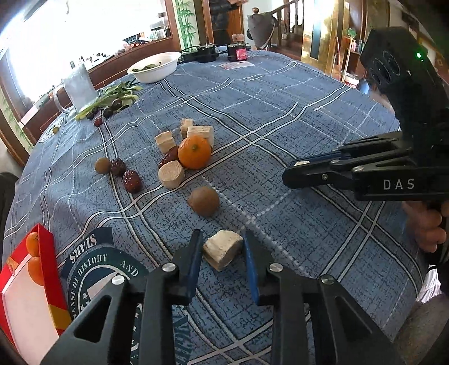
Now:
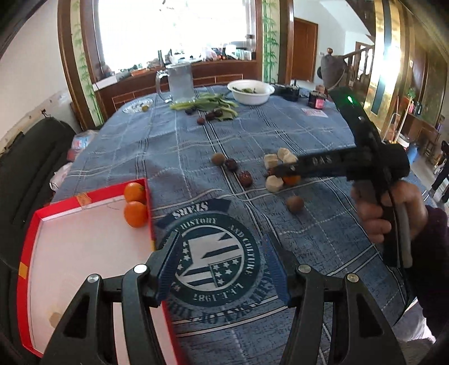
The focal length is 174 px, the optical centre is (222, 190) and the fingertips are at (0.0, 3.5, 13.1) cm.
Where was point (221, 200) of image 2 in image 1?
[103, 229]
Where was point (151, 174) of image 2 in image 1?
[51, 211]
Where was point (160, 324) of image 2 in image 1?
out of view
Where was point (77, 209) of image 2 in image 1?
[11, 279]
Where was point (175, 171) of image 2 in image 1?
[63, 202]
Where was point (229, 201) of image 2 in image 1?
[110, 228]
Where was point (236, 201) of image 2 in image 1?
[117, 226]
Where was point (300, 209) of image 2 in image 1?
[216, 205]
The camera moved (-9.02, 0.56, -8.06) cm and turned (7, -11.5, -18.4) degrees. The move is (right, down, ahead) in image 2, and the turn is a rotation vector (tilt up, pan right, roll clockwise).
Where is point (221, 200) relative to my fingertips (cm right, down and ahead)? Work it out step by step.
Same point in image 1: (103, 229)
Lens distortion: too large to triangulate
Depth: about 22.6 cm
Right of the camera = (x - centre x) * depth / focal length = (221 - 222) * 22.6 / 174 = -0.1 cm
Down from the camera = (y - centre y) * depth / focal length = (200 - 190) * 22.6 / 174 = 1.3 cm
From the fingertips = (right, down, depth) - fingertips = (-0.1, 1.3, 22.6) - (0.0, 3.5, 13.1) = (-0.1, -2.2, 9.5) cm
Between the fingers? no
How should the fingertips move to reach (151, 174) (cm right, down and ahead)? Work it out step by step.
Same point in image 1: (51, 211)
Lens distortion: too large to triangulate
Depth: about 28.2 cm
Right of the camera: about -12.2 cm
Down from the camera: about -2.8 cm
From the fingertips = (right, down, depth) - fingertips = (-12.2, -2.8, 28.2) - (0.0, 3.5, 13.1) = (-12.2, -6.3, 15.1) cm
Between the fingers? no
